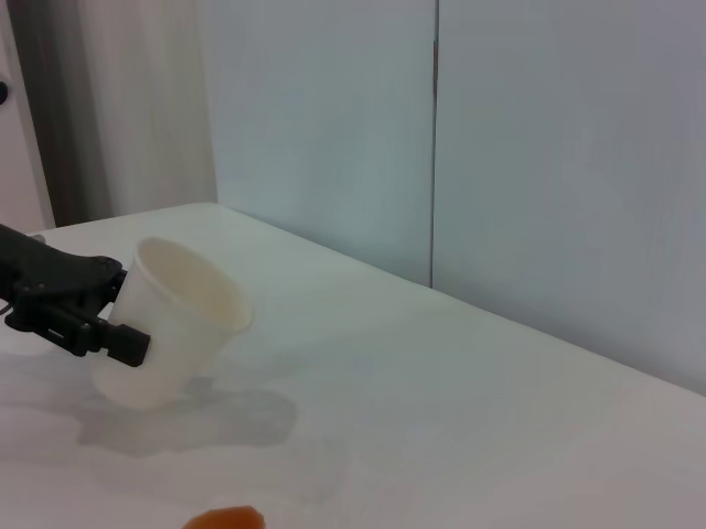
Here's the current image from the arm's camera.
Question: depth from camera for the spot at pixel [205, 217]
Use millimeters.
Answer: About 880 mm

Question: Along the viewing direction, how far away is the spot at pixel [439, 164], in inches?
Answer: About 23.2 in

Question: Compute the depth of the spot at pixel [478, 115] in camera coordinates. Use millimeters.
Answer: About 544 mm

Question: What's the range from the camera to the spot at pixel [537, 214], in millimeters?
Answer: About 528 mm

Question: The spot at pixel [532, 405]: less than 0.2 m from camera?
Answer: No

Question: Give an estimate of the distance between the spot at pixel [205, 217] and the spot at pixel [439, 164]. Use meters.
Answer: About 0.400 m

